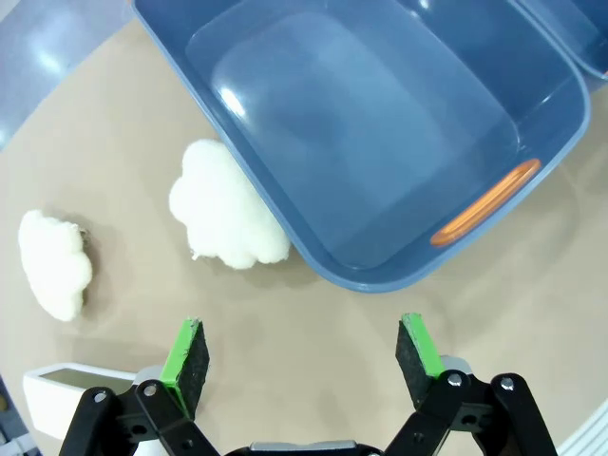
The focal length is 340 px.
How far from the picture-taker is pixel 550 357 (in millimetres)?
219

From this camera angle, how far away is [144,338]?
25.7 centimetres

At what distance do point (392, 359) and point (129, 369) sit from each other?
21.7 centimetres

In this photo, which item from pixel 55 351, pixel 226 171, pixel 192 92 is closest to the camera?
pixel 192 92

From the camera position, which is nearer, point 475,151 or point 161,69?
point 475,151

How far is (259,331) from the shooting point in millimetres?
248

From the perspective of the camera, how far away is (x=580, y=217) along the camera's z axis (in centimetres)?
22.7

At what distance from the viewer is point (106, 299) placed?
0.264 meters

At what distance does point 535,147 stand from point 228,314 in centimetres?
25.4

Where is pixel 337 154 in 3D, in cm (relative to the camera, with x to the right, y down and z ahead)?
(2.6, -5.9, 25.0)

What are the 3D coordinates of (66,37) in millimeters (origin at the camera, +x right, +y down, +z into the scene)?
(-1118, -927, 1160)

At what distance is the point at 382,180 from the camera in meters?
0.245

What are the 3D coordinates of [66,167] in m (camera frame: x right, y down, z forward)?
(-0.238, -0.066, 0.284)

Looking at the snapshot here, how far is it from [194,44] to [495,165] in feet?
0.909

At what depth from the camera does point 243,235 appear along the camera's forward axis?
21.8 cm

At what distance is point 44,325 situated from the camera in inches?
10.63

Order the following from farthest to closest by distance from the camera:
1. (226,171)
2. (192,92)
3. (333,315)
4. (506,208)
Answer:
1. (333,315)
2. (226,171)
3. (192,92)
4. (506,208)

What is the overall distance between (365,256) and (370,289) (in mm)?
94

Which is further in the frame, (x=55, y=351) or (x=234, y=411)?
(x=55, y=351)

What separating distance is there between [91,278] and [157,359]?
9.5 centimetres

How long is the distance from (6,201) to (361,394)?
424 mm

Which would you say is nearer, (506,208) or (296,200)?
(506,208)

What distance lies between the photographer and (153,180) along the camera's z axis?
270mm
